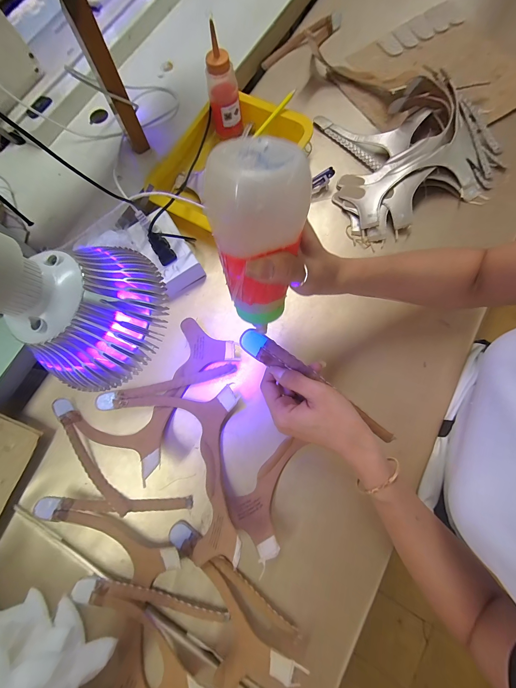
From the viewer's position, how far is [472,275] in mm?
303

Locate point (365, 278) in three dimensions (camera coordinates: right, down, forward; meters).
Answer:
(0.106, -0.065, 0.268)

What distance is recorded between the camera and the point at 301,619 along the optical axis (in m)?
0.328

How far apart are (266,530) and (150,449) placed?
0.177 meters

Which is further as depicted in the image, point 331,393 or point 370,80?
point 370,80

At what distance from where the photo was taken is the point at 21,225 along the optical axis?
1.340ft

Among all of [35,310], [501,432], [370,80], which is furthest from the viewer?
[370,80]

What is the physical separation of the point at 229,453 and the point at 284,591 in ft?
0.575

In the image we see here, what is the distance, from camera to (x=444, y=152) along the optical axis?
40.7cm

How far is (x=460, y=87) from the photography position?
446mm

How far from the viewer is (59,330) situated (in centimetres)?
13.2

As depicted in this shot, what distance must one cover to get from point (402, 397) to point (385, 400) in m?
0.022

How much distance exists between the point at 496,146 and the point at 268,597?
0.742 meters

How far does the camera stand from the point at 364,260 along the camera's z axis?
0.902 ft

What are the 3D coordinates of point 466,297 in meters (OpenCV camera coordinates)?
(0.248, -0.055, 0.325)

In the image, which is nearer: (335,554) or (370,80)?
(335,554)

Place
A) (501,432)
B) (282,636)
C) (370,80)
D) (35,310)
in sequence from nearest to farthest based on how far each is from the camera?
(35,310)
(501,432)
(282,636)
(370,80)

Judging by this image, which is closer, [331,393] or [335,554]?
[331,393]

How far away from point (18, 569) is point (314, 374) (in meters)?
0.458

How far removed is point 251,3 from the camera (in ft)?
1.838

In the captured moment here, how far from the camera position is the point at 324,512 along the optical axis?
34.2 centimetres

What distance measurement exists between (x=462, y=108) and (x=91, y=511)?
80.2 centimetres

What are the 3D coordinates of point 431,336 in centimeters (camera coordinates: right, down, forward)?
(24.7, -1.1, 39.0)
